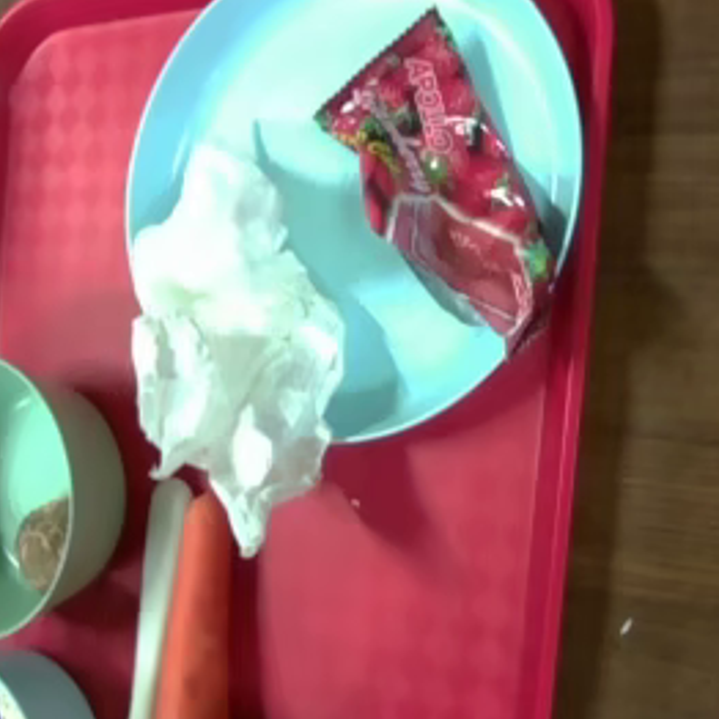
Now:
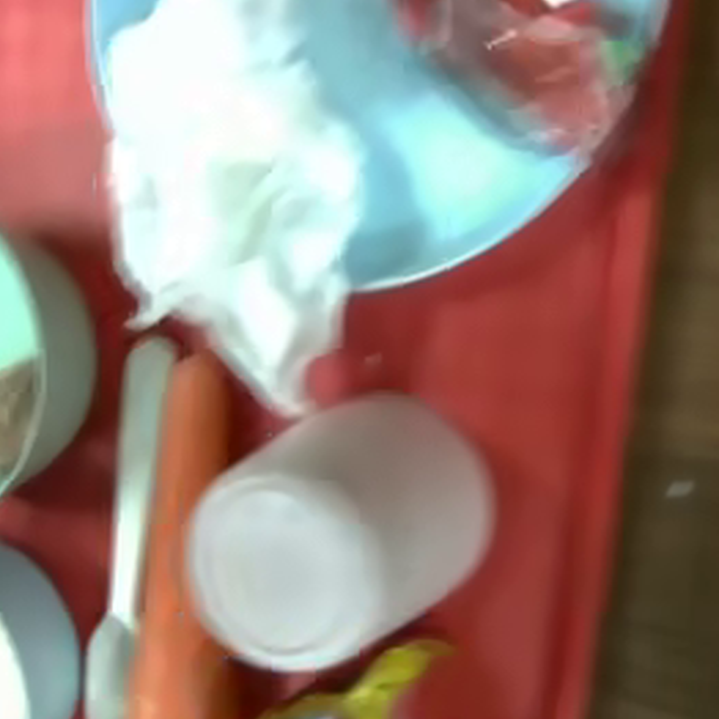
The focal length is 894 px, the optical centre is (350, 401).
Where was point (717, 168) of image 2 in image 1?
[645, 339]
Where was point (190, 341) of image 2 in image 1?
[201, 483]
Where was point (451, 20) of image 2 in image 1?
[407, 219]
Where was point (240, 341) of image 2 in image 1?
[237, 486]
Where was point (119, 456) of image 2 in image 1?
[143, 583]
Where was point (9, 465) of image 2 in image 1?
[46, 585]
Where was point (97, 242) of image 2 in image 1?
[128, 395]
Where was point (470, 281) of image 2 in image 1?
[439, 434]
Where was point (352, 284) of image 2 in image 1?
[335, 437]
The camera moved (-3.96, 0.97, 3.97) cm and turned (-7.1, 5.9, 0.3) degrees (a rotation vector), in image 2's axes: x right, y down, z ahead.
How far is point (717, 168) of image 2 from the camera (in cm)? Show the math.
Match in image 1: (645, 339)
Lens distortion: small
Corrected for the turn = (645, 339) rotated by (7.1, -5.9, -0.3) degrees = (549, 228)
Disparity in x = 549 - 717 = -168 px
Pixels from centre = 549 - 350 = 199 px
Depth = (focal length * move right - pixels from centre * move ahead) / disparity = (894 * (-3.96) - 199 * 3.97) / (-168) = (-3540.24 - 790.03) / (-168) = -4330.27 / (-168) = 25.8 cm
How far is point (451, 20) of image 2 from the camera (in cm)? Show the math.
Match in image 1: (407, 219)
Lens distortion: small
Corrected for the turn = (407, 219) rotated by (7.1, -5.9, -0.3) degrees = (314, 100)
Disparity in x = 314 - 451 = -137 px
Pixels from centre = 314 - 350 = -36 px
Depth = (focal length * move right - pixels from centre * move ahead) / disparity = (894 * (-3.96) - (-36) * 3.97) / (-137) = (-3540.24 - (-142.92)) / (-137) = -3397.32 / (-137) = 24.8 cm
